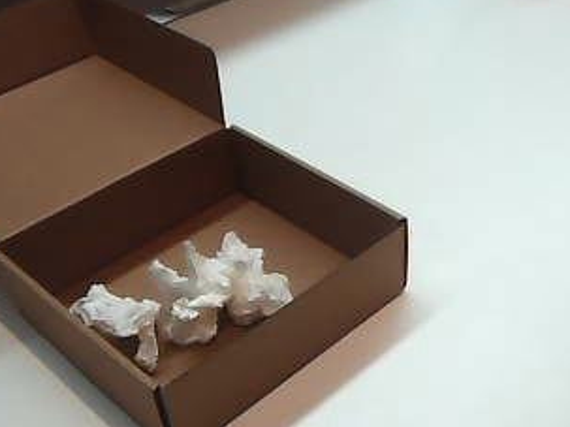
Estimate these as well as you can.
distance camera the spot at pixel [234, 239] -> 0.594 m.
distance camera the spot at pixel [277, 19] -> 0.944 m.
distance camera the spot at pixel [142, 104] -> 0.706 m.
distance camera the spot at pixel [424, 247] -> 0.627 m.
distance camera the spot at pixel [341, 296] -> 0.538 m.
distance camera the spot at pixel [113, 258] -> 0.645 m.
